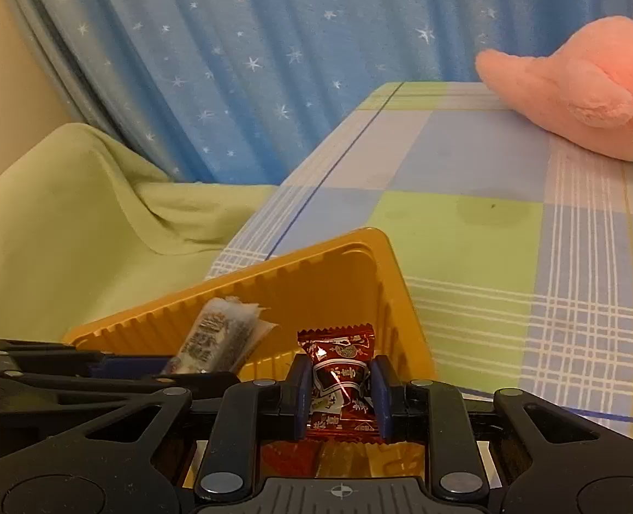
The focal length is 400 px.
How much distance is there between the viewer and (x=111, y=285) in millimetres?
1072

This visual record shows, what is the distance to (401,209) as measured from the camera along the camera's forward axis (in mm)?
357

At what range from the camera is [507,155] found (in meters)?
0.361

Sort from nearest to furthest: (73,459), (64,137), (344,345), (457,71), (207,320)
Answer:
(73,459)
(344,345)
(207,320)
(457,71)
(64,137)

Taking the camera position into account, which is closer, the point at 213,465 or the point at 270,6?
the point at 213,465

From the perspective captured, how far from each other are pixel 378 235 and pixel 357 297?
0.044 m

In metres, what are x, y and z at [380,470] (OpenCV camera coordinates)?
(0.034, 0.118, 0.204)

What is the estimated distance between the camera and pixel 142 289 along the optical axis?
1011mm

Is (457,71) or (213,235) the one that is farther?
(213,235)

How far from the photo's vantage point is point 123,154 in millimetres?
1051

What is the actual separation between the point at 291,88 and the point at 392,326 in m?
0.652

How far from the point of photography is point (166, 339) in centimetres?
28.2

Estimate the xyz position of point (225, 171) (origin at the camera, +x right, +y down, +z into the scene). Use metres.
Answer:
(-0.242, -0.227, 1.058)

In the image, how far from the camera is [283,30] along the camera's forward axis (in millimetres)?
651

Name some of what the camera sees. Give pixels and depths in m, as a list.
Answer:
- red foil candy packet (339, 378): 0.138 m

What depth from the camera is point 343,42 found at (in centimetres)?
62.0

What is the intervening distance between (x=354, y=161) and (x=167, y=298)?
10.11 inches

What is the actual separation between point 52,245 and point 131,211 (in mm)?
251
